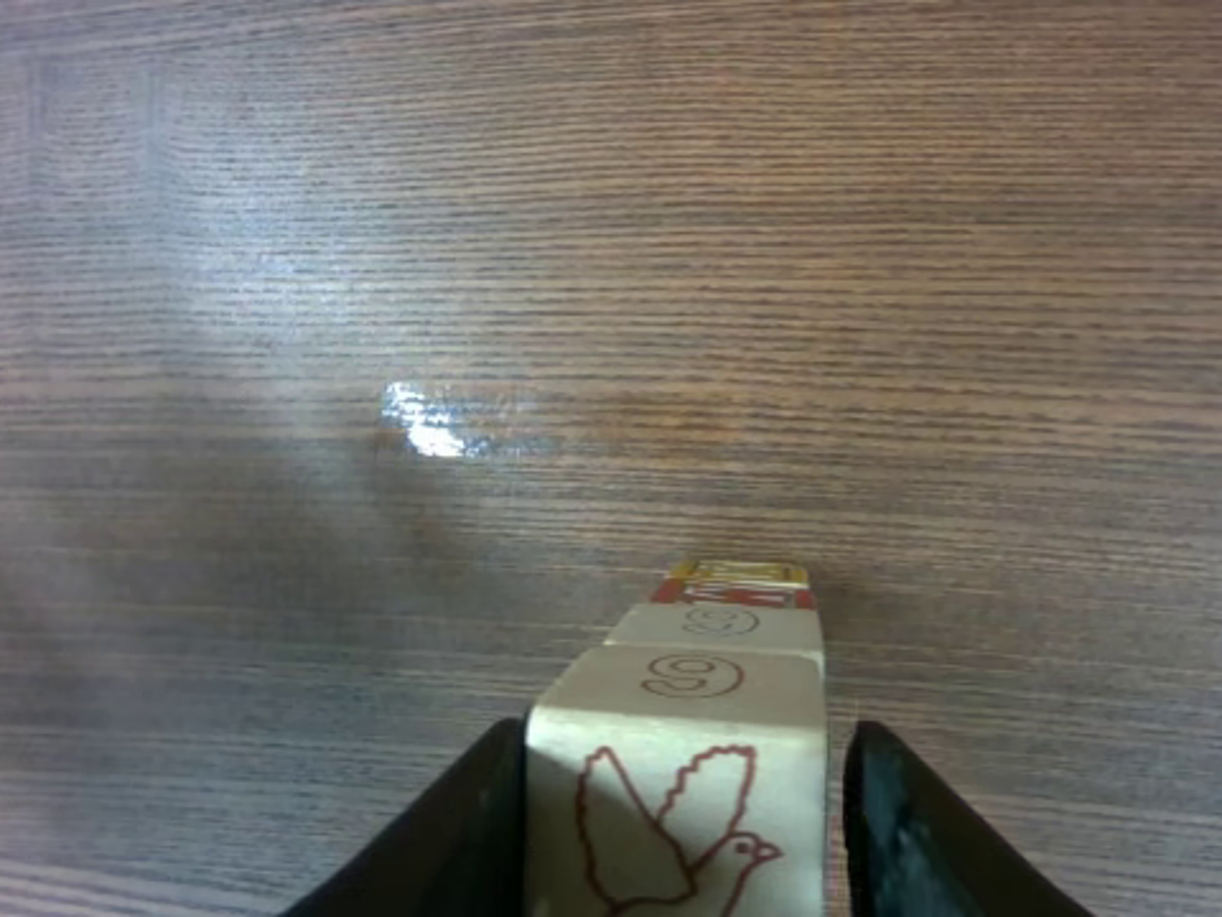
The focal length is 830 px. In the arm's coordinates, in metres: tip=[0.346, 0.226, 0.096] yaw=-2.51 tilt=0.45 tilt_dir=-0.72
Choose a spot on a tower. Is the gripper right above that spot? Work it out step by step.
Tower: at (681, 762)
Where the gripper would land: (690, 759)
Offset right in the image ~ 0.001 m
Offset up in the image ~ 0.004 m
Image right, in the arm's axes = (cos(yaw), sin(yaw)) = (cos(-2.51), sin(-2.51)) = (-0.807, -0.590)
Image up, in the arm's axes = (-sin(yaw), cos(yaw)) = (0.590, -0.807)
Move = offset right * image right + offset up * image up = 0.001 * (-0.807, -0.590) + 0.004 * (0.590, -0.807) = (0.002, -0.004) m
Target = tip + move = (0.346, 0.226) + (0.002, -0.004) = (0.348, 0.222) m
Length of the move = sqrt(0.002**2 + (-0.004)**2) = 0.004 m
Lined up (within 0.02 m)? 0.004 < 0.02, so yes
